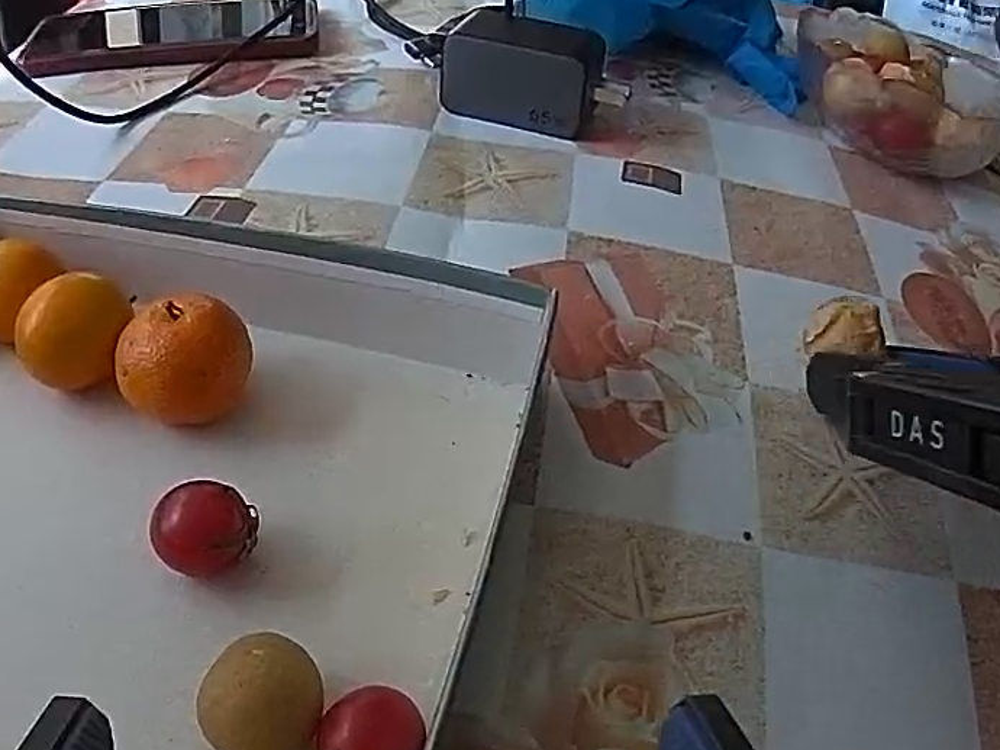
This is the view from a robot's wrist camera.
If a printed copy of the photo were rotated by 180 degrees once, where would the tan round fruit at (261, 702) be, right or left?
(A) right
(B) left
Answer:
(A) right
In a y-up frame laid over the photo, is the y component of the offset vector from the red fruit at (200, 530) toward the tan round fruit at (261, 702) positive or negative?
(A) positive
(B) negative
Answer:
(B) negative
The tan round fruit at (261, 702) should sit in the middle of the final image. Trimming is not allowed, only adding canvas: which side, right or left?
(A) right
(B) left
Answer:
(B) left
